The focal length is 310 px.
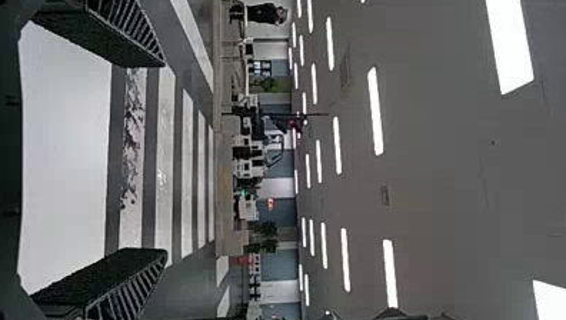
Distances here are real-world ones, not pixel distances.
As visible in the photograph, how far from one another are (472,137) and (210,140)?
188.60 inches

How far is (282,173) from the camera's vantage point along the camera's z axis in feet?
47.80

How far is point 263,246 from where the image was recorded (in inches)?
563.12

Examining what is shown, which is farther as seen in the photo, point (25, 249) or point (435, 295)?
point (435, 295)

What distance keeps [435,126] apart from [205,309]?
176.39 inches

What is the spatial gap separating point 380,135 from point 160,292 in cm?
330.0

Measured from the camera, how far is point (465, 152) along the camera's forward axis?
8.252 feet

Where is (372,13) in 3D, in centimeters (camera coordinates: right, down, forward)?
(130.9, -215.2, 450.9)

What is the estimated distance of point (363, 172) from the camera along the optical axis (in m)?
5.15

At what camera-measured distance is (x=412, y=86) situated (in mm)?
3371

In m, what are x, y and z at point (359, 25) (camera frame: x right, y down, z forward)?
(1.269, -2.248, 5.116)

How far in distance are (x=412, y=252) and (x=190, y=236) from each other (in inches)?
114.09

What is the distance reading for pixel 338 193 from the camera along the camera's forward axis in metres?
6.95

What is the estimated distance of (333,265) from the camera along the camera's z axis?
7498 millimetres

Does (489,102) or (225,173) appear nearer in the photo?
(489,102)

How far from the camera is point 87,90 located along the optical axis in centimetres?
58.5

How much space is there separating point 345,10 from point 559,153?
5.13m

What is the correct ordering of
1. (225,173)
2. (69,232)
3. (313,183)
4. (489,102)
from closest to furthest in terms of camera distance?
(69,232) < (489,102) < (225,173) < (313,183)

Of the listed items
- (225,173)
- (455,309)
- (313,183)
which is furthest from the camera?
(313,183)

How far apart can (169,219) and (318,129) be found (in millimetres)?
6159

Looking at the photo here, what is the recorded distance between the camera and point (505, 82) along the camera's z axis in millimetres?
2055

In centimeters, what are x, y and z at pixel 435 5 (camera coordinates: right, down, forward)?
(143.2, -146.2, 288.4)

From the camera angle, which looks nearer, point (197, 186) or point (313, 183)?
point (197, 186)
